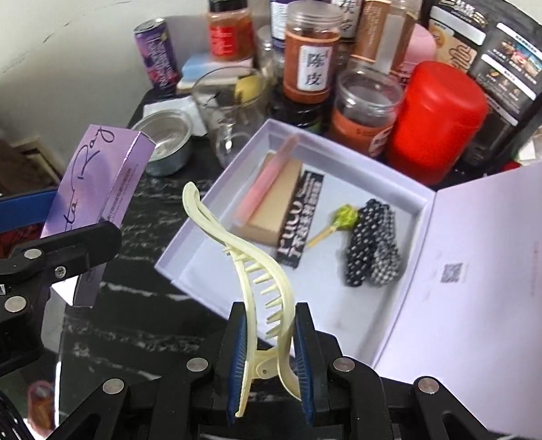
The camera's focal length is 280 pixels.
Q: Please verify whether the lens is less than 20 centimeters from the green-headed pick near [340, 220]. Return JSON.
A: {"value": false}
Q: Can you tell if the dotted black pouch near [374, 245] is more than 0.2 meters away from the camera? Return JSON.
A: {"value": true}
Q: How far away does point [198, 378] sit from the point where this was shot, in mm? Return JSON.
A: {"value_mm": 69}
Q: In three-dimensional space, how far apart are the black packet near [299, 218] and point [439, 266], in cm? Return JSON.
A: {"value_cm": 15.7}
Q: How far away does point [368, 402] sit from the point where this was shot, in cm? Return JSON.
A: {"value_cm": 5.8}
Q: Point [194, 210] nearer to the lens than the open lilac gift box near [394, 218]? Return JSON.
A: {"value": true}
